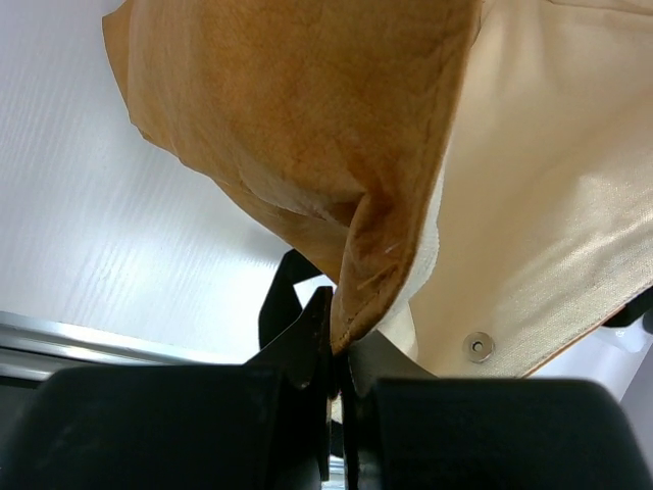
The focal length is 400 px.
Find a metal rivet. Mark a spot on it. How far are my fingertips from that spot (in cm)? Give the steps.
Where the fingertips would meet: at (334, 297), depth ~ 14.9 cm
Metal rivet: at (480, 344), depth ~ 18.5 cm
Forward = object depth - fingertip depth = 18.5 - 14.9 = 3.6 cm
Right of the fingertips ~ 6.8 cm
Down from the fingertips ~ 2.7 cm
Straight-line distance = sqrt(forward**2 + right**2 + down**2) = sqrt(3.6**2 + 6.8**2 + 2.7**2) = 8.2 cm
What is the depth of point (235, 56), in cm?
10.4
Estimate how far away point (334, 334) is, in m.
0.10
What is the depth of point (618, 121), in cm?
21.0
